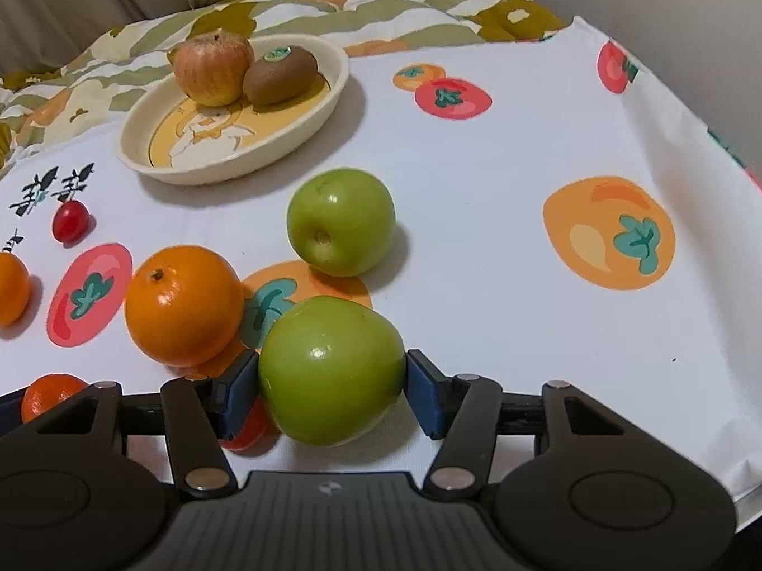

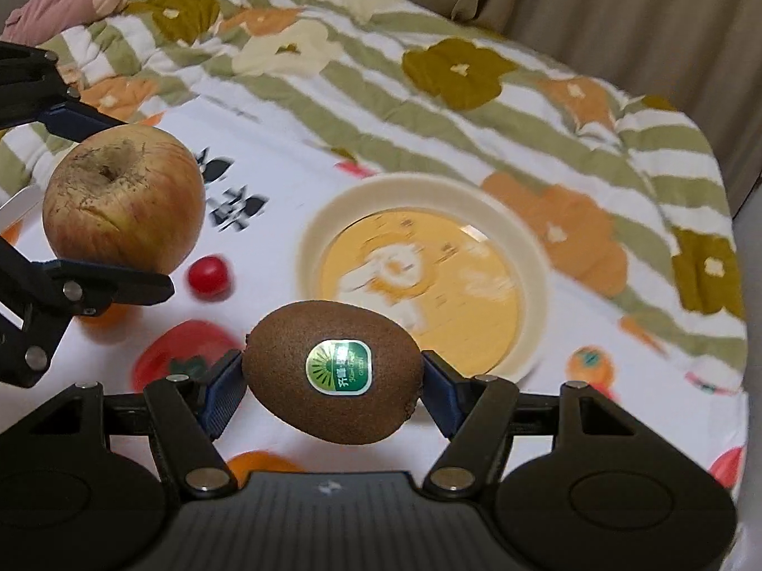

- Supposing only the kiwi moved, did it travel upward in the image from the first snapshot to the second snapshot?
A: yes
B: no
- B
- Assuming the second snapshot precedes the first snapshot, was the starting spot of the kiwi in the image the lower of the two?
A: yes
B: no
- A
